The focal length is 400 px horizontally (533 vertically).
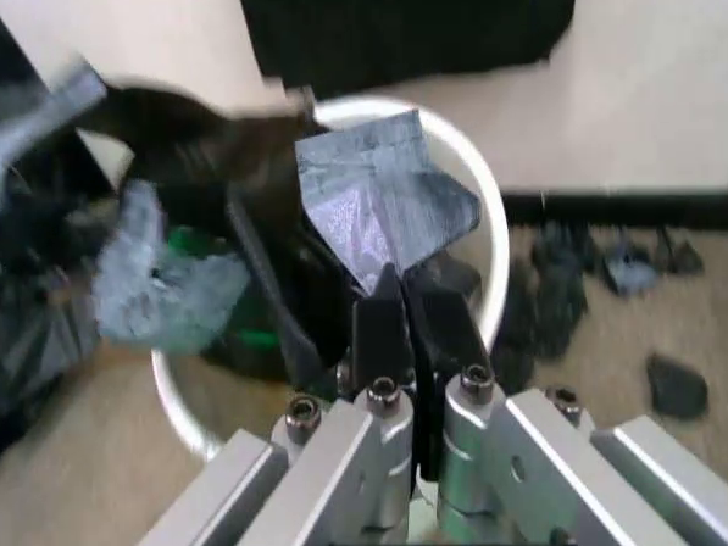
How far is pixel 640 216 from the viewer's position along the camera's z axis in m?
0.539

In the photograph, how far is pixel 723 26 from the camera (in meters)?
0.388

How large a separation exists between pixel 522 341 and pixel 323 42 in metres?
0.360

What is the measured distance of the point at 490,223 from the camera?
0.860ft

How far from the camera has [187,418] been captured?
22.6 cm

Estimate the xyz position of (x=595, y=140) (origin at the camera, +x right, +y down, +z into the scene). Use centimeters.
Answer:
(28.2, -12.1, 48.7)

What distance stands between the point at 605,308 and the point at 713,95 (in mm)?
206

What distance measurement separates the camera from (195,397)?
10.04 inches

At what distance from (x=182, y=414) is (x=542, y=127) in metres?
0.461

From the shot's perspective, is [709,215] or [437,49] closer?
[437,49]

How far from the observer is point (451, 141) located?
0.310 m

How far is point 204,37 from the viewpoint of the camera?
1.684 feet

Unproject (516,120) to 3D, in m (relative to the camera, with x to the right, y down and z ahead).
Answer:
(0.187, -0.141, 0.491)

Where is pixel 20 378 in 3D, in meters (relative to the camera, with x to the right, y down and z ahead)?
(-0.479, 0.110, 0.538)

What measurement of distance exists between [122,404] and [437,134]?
0.546m

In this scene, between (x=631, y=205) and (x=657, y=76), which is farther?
(x=631, y=205)

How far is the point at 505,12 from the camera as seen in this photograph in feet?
1.231

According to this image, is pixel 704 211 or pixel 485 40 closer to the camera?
pixel 485 40

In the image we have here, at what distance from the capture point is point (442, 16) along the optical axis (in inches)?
15.36

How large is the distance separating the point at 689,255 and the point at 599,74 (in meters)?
0.233

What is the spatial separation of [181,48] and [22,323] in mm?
382
